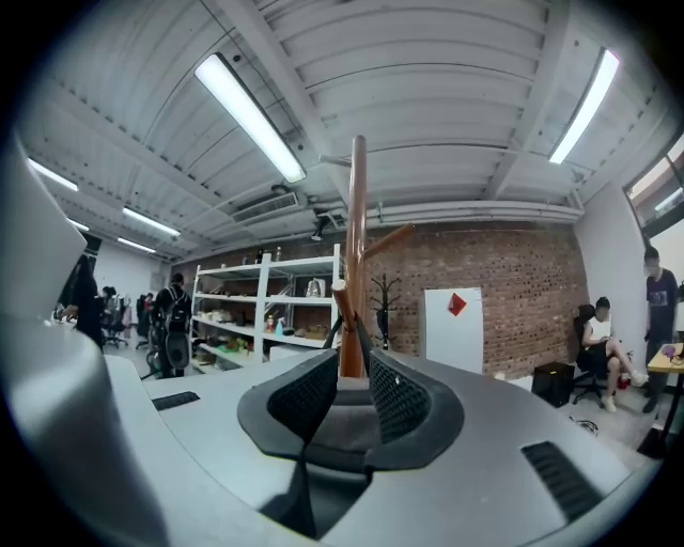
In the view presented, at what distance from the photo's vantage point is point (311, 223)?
217.6 cm

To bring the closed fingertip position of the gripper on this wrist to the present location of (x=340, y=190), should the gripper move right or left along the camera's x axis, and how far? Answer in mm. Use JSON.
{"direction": "left", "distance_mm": 88}

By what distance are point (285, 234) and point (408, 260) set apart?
1892 mm

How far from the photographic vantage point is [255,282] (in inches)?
100.67

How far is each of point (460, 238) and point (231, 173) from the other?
2.951 m

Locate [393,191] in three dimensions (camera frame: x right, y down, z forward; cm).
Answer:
(58.3, -105.7, 192.7)

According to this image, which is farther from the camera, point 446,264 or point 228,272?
point 228,272

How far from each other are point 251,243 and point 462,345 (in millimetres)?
3419

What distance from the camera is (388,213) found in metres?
1.783

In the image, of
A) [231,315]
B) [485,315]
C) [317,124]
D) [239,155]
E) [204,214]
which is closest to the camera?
[317,124]

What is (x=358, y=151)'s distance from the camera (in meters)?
0.292

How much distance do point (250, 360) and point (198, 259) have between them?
3738 mm

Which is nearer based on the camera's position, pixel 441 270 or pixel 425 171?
pixel 425 171

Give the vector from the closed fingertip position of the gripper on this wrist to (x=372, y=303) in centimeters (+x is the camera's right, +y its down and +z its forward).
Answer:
(30.1, 33.3, 187.6)

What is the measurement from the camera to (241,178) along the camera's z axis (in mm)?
1616

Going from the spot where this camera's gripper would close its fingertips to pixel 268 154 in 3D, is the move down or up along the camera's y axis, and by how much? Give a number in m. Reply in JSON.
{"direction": "up", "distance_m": 0.965}

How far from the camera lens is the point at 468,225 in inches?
71.03

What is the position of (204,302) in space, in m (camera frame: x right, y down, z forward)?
(-3.141, 0.650, 2.801)

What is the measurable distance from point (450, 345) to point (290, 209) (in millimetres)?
2258

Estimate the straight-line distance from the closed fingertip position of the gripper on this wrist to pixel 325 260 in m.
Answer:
1.514

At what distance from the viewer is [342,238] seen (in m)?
2.299

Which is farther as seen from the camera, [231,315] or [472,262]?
[231,315]

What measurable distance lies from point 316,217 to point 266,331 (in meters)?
1.537

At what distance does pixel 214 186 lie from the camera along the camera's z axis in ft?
5.428

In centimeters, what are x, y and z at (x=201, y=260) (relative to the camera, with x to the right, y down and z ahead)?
(-395.3, -34.8, 343.8)

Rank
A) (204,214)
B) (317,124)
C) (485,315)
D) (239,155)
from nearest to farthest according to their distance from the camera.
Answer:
(317,124) → (239,155) → (485,315) → (204,214)

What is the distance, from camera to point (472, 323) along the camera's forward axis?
109.2 centimetres
